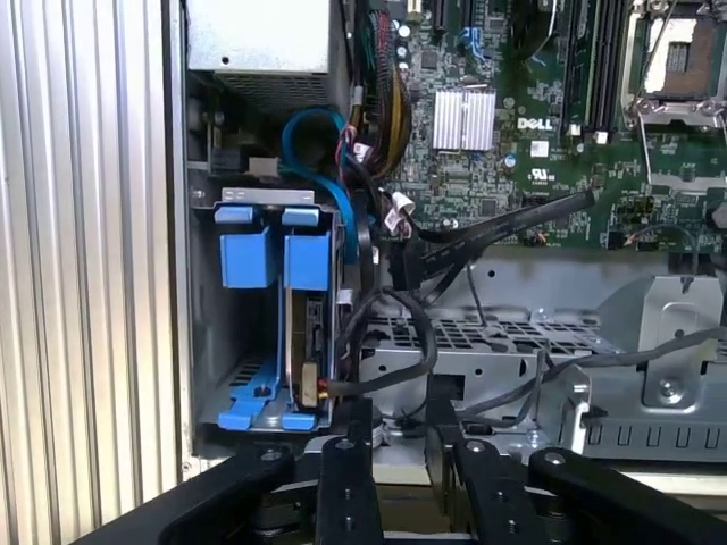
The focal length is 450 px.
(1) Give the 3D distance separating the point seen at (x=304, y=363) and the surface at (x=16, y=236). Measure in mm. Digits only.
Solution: 307
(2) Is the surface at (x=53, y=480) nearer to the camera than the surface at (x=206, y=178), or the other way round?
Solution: surface at (x=206, y=178)
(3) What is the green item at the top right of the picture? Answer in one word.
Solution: Motherboard
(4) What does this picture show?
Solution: It shows the inside of an open desktop computer, seen from above with a black robot gripper at the bottom edge.
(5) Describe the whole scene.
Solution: An open computer lies beside a ribbed, pale metallic surface on the left. Inside it are a green circuit board, a silver metal box, blue plastic drive holders and many loose cables. Black gripper fingers reach in from the bottom of the view.
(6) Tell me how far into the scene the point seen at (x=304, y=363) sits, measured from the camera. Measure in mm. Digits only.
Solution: 228
